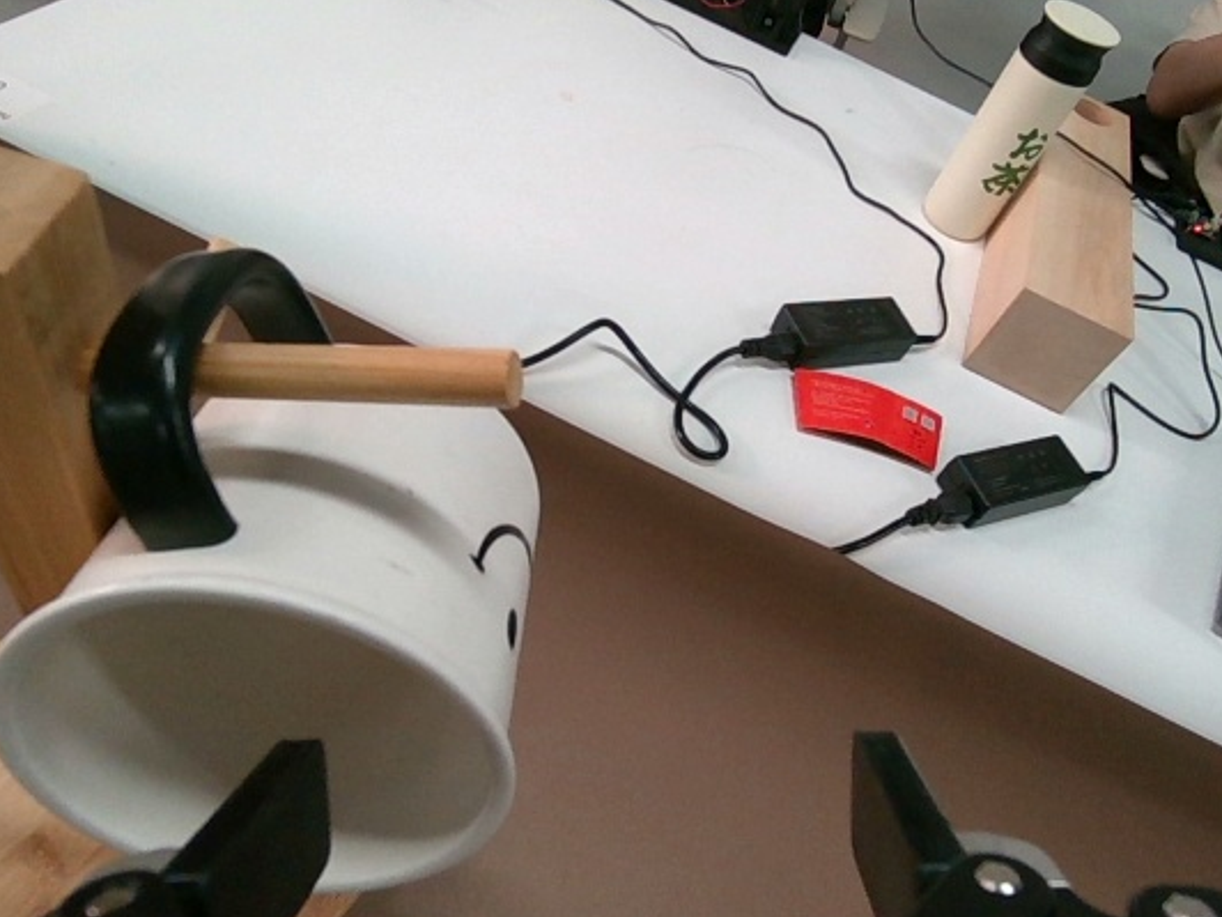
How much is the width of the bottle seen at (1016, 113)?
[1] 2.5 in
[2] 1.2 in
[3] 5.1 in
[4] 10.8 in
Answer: 1
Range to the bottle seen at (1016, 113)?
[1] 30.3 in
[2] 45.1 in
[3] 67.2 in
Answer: 1
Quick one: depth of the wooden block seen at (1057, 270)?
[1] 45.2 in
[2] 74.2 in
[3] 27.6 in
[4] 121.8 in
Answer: 3
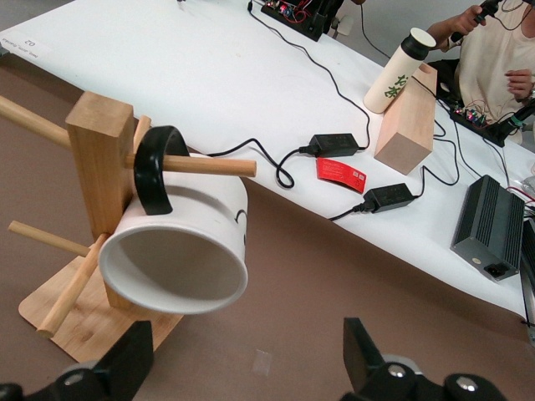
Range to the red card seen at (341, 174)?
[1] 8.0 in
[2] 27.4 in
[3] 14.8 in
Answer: 2
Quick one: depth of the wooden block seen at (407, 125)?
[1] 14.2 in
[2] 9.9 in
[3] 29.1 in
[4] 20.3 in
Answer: 3
